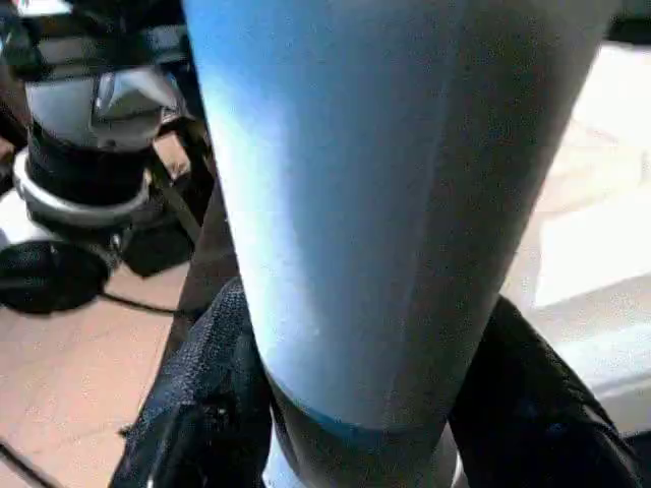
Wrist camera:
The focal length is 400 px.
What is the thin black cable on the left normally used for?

It normally carries electrical power or signals.

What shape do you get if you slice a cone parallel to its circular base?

The slice is a circle.

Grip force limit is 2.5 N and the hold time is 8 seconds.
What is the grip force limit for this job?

2.5 N

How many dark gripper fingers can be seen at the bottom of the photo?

Two

How far is it from the surface at (x=374, y=148) over to the spot at (x=376, y=202)? Reply in plain English.

approx 6 millimetres

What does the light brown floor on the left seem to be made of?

Tiles

